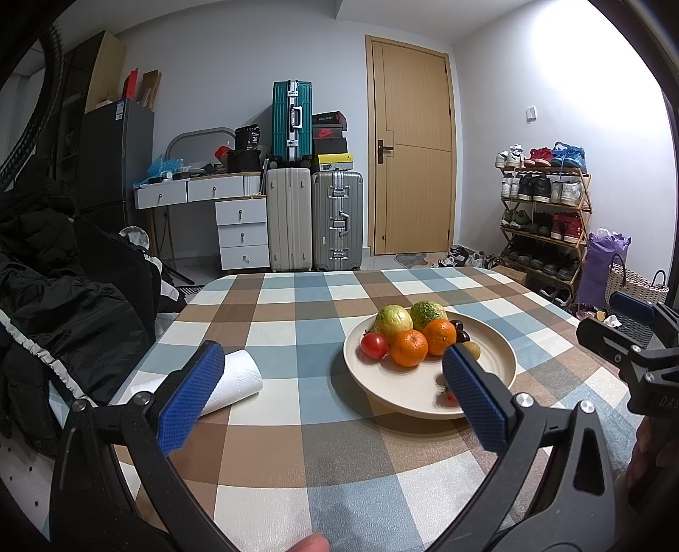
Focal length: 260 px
### Next, the distance between the point at [162, 236] and the point at [421, 434]. [metres]
2.46 metres

### Is the distance from the camera to the point at [509, 402] greater than the distance to the point at [210, 440]?
nope

### Say the depth of the point at [447, 180]. [metres]
2.67 metres

### What's the range from the camera to the point at [421, 434] in metres?
0.20 metres

